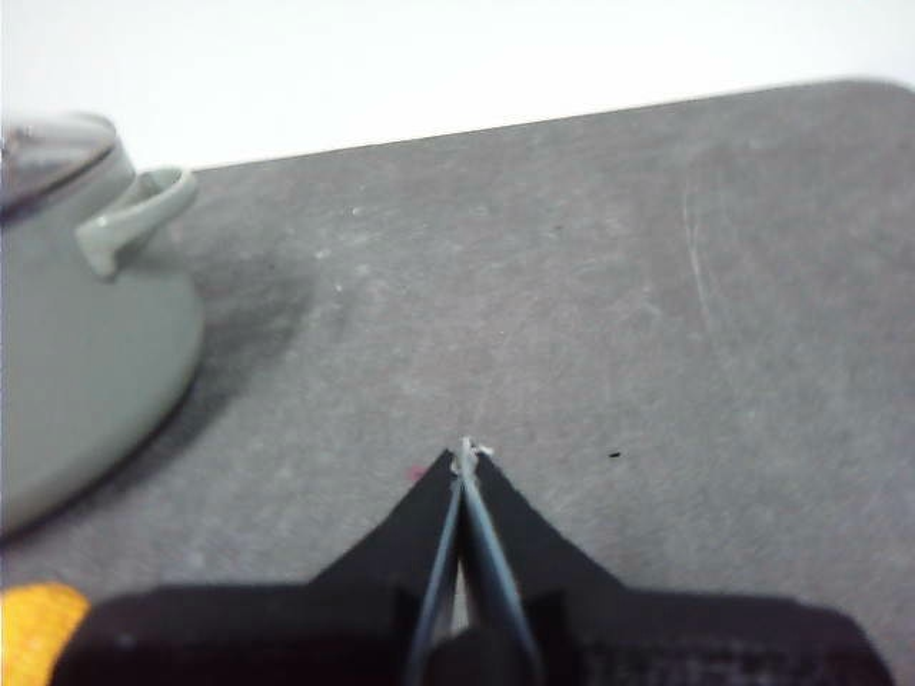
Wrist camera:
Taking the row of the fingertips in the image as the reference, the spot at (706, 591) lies below it.
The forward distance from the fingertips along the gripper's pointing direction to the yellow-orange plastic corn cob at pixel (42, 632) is 4.3 cm.
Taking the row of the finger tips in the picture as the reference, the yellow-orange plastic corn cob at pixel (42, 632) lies below it.
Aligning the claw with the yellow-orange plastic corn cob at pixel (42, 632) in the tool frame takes 12.8 cm left and 7.8 cm down.
